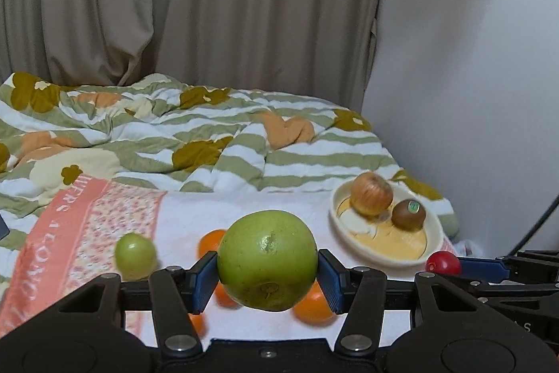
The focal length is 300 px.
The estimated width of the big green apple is 4.7 centimeters.
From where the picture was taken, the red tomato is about 19.3 centimeters away.
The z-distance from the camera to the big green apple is 12.5 centimeters.
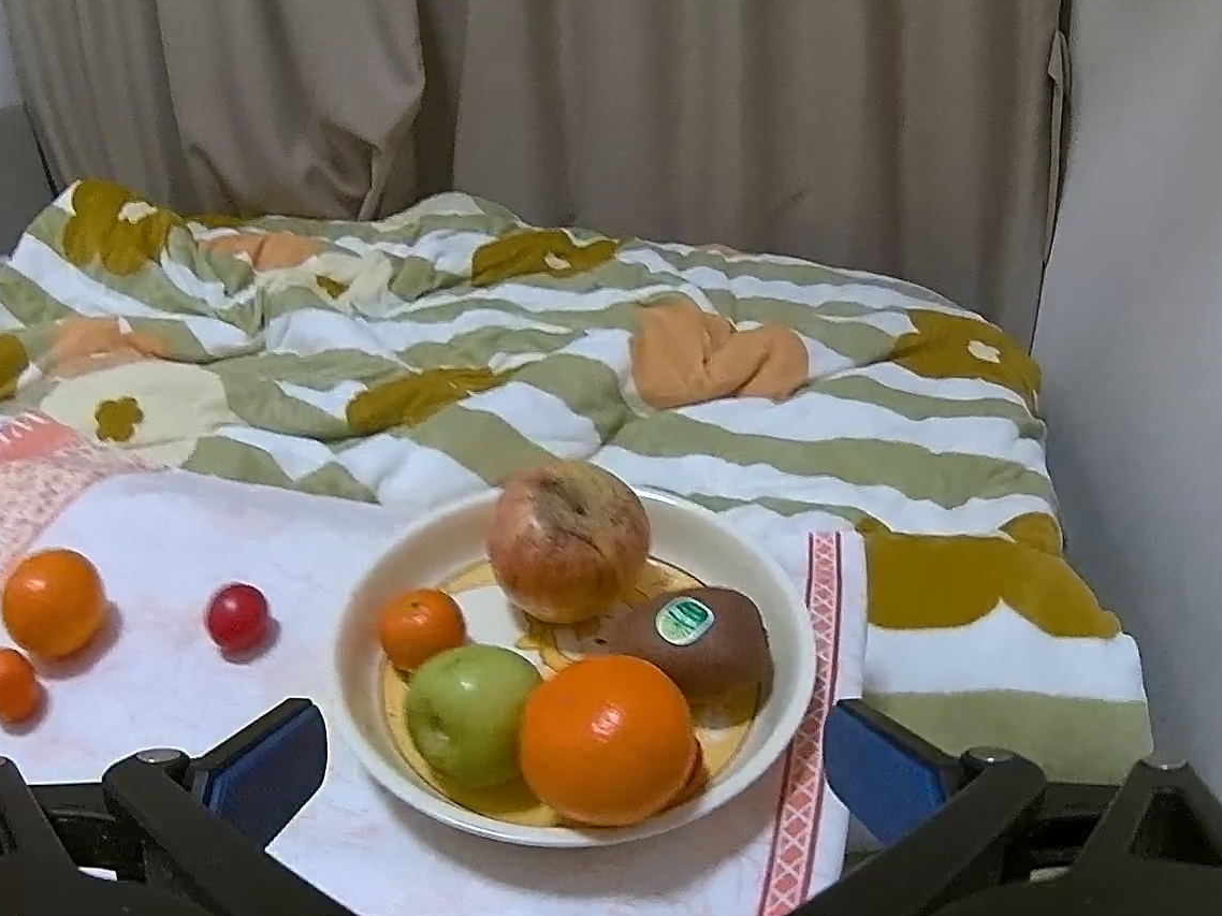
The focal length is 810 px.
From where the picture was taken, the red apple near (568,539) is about 32.7 centimeters away.
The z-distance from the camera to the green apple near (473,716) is 27.1 centimeters.
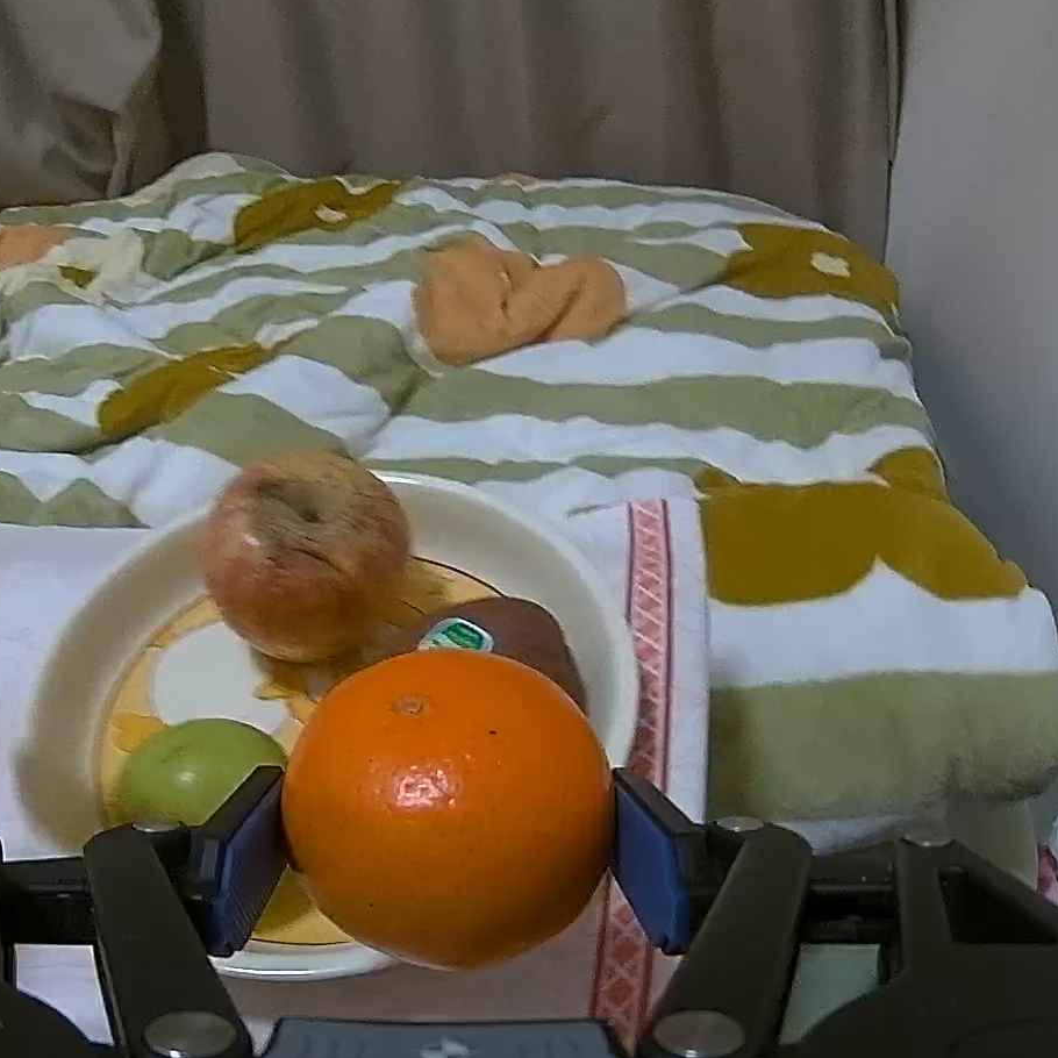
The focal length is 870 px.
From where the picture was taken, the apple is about 26.8 centimeters away.
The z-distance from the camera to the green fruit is 22.0 centimeters.
